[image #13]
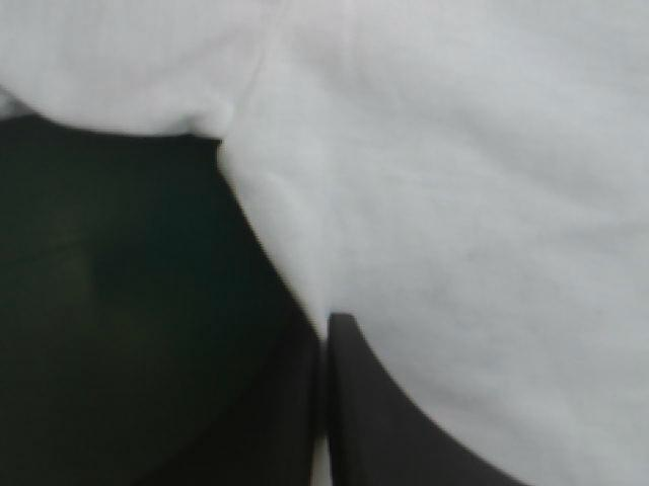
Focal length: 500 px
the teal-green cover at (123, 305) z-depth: 12cm
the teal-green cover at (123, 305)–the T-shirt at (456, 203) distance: 8cm
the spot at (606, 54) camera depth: 11cm
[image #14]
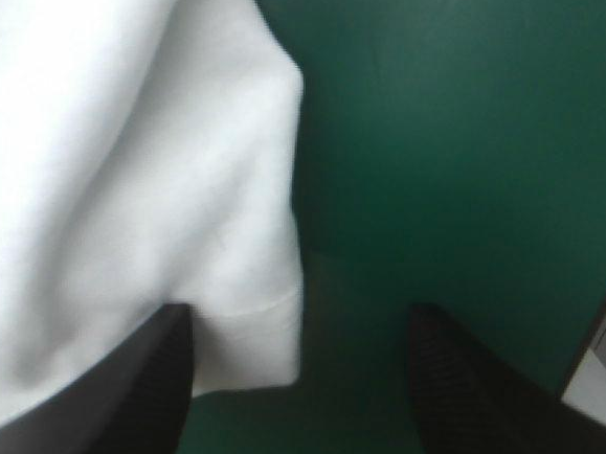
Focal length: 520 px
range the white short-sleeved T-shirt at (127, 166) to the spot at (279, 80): 4cm
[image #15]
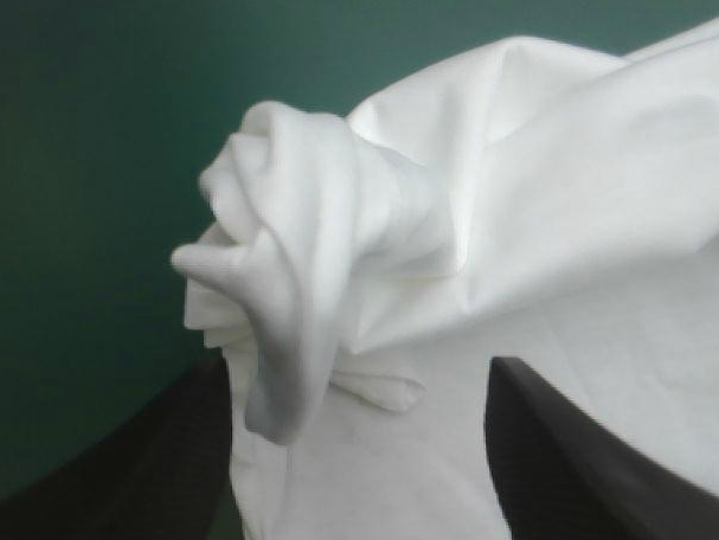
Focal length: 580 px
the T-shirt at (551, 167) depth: 20cm
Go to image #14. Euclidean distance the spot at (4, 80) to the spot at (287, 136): 5cm
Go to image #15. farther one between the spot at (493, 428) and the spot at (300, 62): the spot at (300, 62)
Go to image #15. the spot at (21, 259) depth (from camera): 22cm
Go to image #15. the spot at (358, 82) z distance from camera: 22cm
